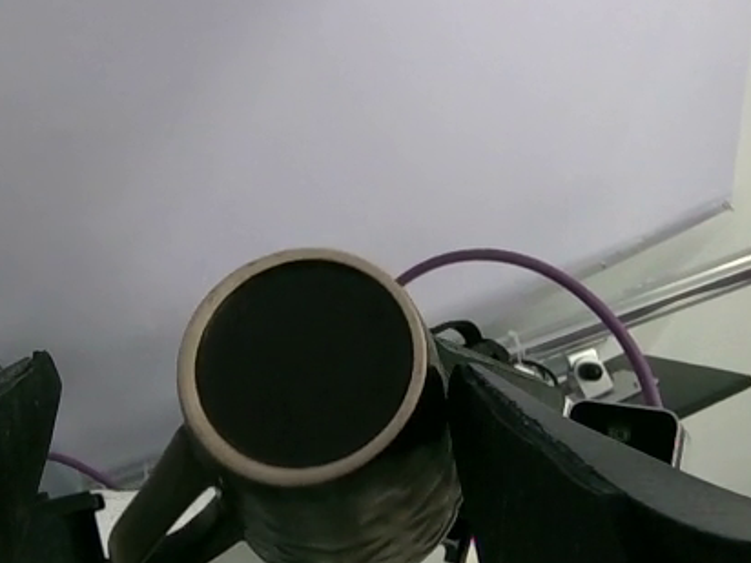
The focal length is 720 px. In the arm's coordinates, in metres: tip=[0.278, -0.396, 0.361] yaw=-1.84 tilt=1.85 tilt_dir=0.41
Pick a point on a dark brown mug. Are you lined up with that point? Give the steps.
Dark brown mug: at (310, 379)
Spot straight below the gripper: (249, 373)
Error right in the picture ≈ 0.004 m
Error up in the picture ≈ -0.007 m
Picture right, in the arm's axes = (cos(yaw), sin(yaw)) = (cos(-1.84), sin(-1.84)) = (-0.266, -0.964)
Picture up, in the arm's axes = (-sin(yaw), cos(yaw)) = (0.964, -0.266)
Move = error right × picture right + error up × picture up = 0.004 × (-0.266, -0.964) + (-0.007) × (0.964, -0.266) = (-0.008, -0.002) m
New position = tip + move = (0.278, -0.396) + (-0.008, -0.002) = (0.270, -0.398) m
Length of the move = √((-0.008)² + (-0.002)²) = 0.008 m
Lined up (within 0.02 m)? 0.008 < 0.02, so yes
